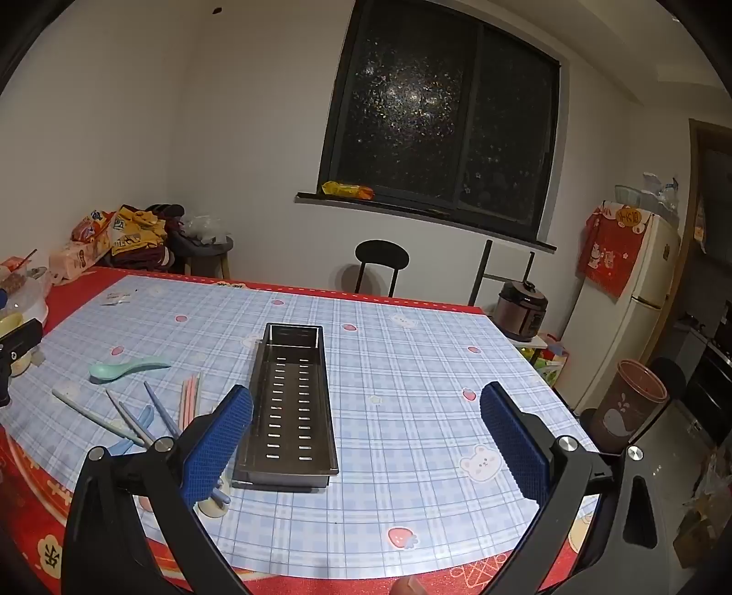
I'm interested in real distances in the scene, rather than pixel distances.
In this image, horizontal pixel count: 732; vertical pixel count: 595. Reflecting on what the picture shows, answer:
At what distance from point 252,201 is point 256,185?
0.084 metres

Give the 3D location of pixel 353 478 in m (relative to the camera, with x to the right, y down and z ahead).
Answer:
(-0.011, 0.191, 0.267)

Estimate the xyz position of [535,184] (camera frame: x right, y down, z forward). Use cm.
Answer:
(111.5, -78.2, 146.9)

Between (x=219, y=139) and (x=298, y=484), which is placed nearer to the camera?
(x=298, y=484)

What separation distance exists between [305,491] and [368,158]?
145.4 cm

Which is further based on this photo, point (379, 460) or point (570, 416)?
point (570, 416)

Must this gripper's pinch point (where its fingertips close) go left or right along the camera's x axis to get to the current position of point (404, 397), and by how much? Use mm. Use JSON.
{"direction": "right", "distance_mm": 60}

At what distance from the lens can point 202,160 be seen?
1.136 meters

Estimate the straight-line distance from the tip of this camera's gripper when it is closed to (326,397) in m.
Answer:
0.218

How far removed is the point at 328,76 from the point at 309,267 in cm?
101.9

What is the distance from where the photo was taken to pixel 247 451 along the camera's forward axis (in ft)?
0.795

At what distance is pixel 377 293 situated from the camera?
1.487 m

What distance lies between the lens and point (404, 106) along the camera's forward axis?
1.228 m

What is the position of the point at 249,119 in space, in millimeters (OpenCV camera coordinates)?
(-569, -916, 1090)

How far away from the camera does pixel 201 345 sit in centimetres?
42.7

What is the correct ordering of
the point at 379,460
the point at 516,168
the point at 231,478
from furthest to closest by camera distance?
1. the point at 516,168
2. the point at 379,460
3. the point at 231,478

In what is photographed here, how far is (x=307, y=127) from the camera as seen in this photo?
1153 mm

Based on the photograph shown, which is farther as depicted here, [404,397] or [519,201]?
[519,201]

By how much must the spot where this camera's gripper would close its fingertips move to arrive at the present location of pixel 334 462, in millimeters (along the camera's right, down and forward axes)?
(-30, 118, 115)

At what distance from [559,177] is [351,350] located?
174.4 centimetres

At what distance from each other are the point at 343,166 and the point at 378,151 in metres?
0.203

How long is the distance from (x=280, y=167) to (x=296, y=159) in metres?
0.088

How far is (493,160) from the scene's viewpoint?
4.580 ft

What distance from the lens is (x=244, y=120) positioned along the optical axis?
1.090 m

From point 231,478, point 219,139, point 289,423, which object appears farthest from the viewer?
point 219,139

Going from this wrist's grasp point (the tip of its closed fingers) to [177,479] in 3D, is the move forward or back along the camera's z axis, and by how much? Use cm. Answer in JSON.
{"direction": "back", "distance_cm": 7.8}

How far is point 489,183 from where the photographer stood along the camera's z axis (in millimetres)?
1457
